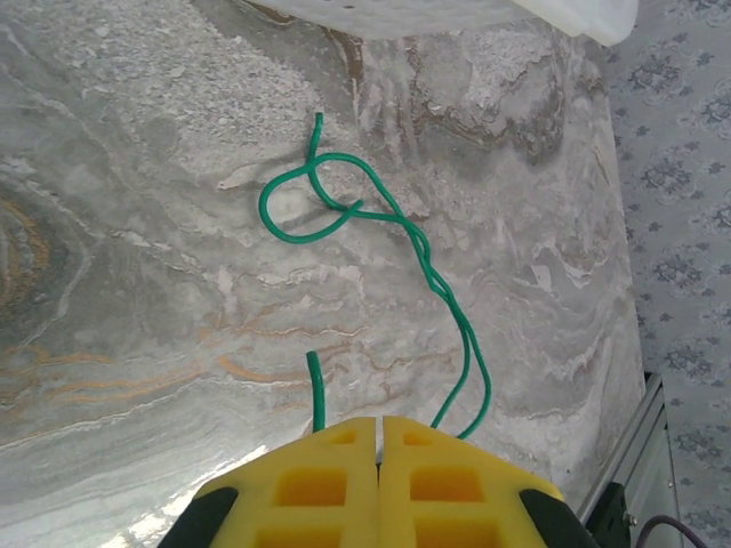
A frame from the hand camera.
**distance from camera to the table at 138,287? Tell me briefly.**
About 0.137 m.

**At what distance from the camera does pixel 275,252 appear? Tell me briefly.**
Around 0.172 m.

**What's the as-the-crow-flies distance from the table at 138,287 to pixel 289,33? Tell me briefly.**
Roughly 0.118 m in a straight line.

**Report the depth value at pixel 42,448. Tell me briefly.**
Somewhere near 0.118 m.

**Tell me the distance from the camera to pixel 289,33. Tell me briefly.**
Close to 0.181 m.

**Of pixel 679,300 and pixel 109,430, which lies nearer to the camera? Answer in a sentence.**
Pixel 109,430 is nearer the lens.

